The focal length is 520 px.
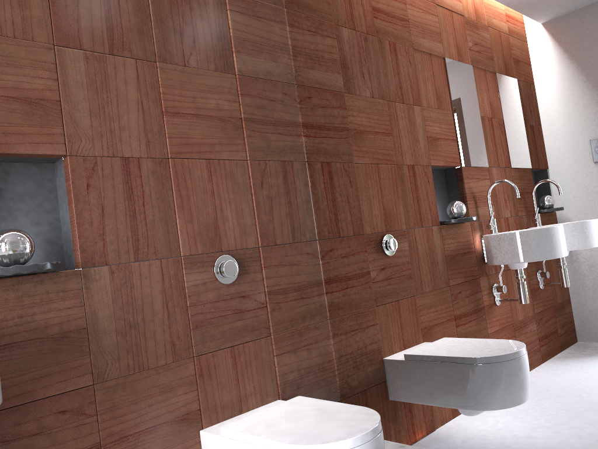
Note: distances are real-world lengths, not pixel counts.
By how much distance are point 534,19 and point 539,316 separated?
817 millimetres

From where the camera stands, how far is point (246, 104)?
1.90 metres

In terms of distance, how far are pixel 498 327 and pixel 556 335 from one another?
0.17 meters

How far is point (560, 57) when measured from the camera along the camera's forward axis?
137 cm

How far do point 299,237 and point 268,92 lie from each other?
57 centimetres

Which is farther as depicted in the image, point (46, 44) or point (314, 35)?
point (314, 35)

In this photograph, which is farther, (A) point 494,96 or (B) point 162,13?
(B) point 162,13

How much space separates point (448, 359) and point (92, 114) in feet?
4.36

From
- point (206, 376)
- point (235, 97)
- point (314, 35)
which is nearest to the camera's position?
point (206, 376)

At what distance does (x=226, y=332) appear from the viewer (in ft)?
5.64

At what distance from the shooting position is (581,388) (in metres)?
1.38

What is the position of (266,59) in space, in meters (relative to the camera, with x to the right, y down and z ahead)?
(-0.13, -0.64, 2.00)

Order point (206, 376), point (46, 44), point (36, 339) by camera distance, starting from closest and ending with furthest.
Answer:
point (36, 339) < point (46, 44) < point (206, 376)

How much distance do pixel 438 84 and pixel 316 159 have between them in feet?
1.91

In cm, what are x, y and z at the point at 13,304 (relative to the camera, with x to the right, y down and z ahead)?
(-72, 20, 131)

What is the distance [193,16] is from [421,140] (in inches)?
35.3

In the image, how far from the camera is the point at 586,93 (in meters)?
1.33

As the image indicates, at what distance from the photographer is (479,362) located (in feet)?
5.21

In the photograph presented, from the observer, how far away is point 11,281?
4.30 ft

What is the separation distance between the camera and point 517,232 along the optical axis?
4.86 feet

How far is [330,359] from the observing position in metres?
2.02

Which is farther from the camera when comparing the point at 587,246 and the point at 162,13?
the point at 162,13

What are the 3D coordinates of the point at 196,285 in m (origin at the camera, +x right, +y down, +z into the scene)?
(-0.33, 0.20, 1.67)
